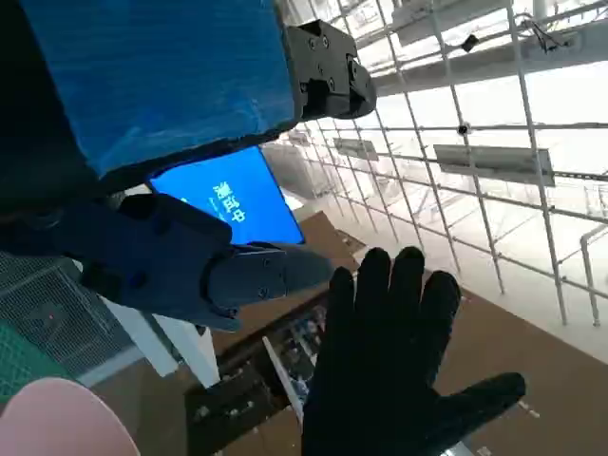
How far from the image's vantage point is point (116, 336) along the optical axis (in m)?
1.277

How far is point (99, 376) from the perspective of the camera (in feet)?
4.217

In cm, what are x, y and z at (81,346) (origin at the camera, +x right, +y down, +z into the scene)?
(-74.9, 39.2, 124.8)

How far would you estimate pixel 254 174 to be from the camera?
3.818 feet

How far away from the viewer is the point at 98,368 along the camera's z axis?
1.281m

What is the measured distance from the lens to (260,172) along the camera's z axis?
3.837 ft

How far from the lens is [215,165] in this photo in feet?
3.682

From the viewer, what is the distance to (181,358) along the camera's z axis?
1.102 metres

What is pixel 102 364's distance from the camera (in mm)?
1280

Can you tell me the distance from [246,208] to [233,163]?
0.471ft

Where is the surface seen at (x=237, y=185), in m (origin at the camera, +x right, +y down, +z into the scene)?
(-0.200, -0.138, 1.153)

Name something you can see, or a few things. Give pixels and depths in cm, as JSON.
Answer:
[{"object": "bowl", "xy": [57, 422], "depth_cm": 30.8}]
